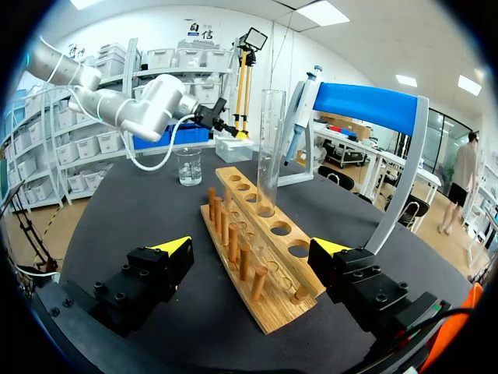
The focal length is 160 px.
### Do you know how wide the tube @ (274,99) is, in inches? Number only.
0.8

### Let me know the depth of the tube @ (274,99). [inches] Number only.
4.6

